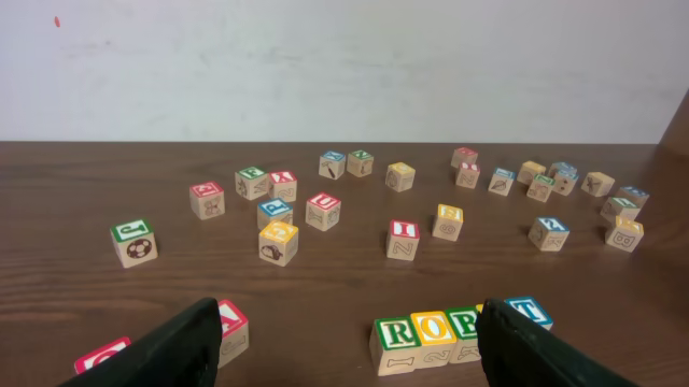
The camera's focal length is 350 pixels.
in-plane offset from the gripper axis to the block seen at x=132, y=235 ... 19.6 cm to the left, 10.2 cm down
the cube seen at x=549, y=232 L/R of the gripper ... right
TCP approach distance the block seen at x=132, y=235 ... 19.8 cm
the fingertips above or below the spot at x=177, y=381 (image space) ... above
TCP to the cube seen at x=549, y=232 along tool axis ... 28.0 cm
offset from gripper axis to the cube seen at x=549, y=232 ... 24.0 cm to the right, 15.0 cm down
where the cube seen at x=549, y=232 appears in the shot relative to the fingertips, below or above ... above
